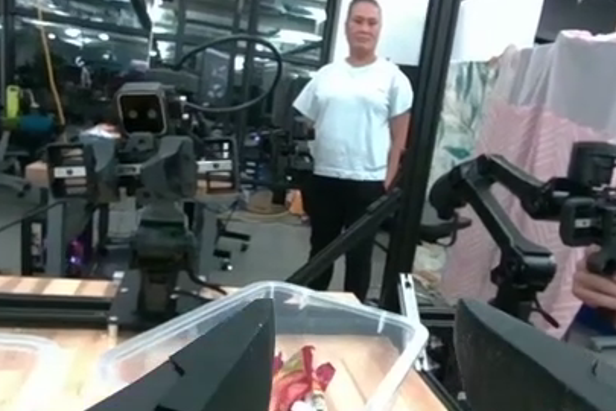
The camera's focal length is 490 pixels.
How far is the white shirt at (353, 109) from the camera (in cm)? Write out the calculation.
Real size ≈ 49.4 cm
Edges: (353, 67), (353, 178)
Apparent size = 178 − 67 = 111 px
Distance from the camera = focal length × real size / apparent size = 490 × 49.4 / 111 = 218.1 cm
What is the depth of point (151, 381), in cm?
6.8
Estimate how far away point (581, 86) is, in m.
2.701
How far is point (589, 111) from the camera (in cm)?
263.4
